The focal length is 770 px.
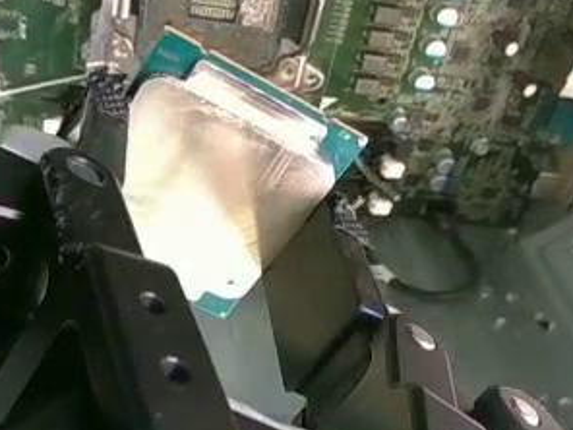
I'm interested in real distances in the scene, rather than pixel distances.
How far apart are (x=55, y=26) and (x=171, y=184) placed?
189 millimetres

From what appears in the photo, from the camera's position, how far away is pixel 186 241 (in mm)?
153

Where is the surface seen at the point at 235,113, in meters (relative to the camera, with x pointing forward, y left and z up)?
(0.140, 0.009, 0.018)

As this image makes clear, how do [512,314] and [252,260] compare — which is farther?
[512,314]

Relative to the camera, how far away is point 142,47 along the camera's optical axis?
310 millimetres

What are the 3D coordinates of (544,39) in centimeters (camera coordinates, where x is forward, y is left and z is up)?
(33.5, -10.4, 7.2)

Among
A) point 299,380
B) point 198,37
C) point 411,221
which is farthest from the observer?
point 411,221

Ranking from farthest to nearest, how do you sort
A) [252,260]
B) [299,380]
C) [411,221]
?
[411,221] → [252,260] → [299,380]

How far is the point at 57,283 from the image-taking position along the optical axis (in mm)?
91

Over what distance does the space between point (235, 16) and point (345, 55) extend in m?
0.050

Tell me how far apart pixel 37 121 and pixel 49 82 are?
2.0 centimetres

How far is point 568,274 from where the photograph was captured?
31.1cm

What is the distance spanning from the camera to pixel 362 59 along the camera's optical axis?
1.067 ft

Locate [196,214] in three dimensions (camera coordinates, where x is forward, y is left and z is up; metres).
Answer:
(0.150, 0.018, 0.000)

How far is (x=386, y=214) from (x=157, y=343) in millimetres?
282

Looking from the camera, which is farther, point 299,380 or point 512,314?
point 512,314

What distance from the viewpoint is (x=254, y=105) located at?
0.461ft

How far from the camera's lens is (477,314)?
0.332m

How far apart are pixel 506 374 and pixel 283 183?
18.8cm

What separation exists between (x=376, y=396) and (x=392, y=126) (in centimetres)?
24.4

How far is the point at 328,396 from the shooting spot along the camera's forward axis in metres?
0.123

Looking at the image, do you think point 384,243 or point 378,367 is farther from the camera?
point 384,243

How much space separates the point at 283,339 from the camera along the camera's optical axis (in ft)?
0.467
